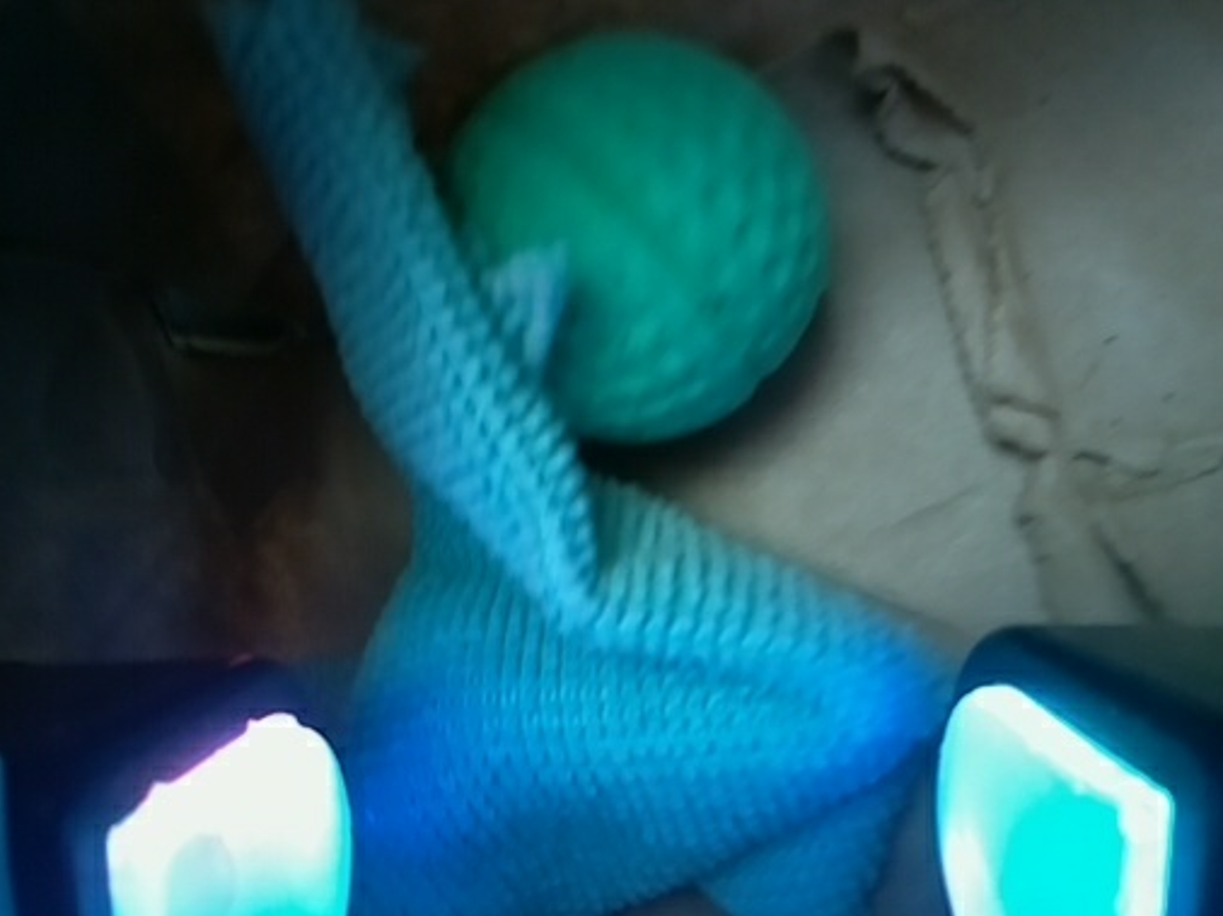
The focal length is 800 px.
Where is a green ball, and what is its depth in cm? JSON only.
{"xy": [632, 153], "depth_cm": 7.5}
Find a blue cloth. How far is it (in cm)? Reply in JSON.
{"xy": [617, 709], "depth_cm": 7.2}
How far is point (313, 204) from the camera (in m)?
0.07
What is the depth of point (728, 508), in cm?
9.8
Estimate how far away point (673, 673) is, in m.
0.07
